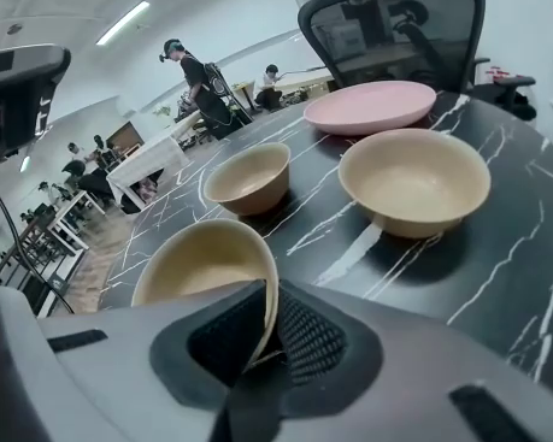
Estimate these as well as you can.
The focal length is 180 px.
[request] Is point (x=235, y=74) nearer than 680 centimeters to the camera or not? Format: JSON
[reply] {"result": true}
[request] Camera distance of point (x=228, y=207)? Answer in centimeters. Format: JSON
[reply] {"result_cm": 19.1}
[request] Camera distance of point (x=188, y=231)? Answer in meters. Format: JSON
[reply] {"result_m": 0.148}
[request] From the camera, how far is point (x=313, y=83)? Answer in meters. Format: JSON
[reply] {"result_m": 0.701}
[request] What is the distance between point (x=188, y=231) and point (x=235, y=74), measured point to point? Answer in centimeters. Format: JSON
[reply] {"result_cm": 474.8}
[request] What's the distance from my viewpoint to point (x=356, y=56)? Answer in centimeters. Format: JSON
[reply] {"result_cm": 38.4}
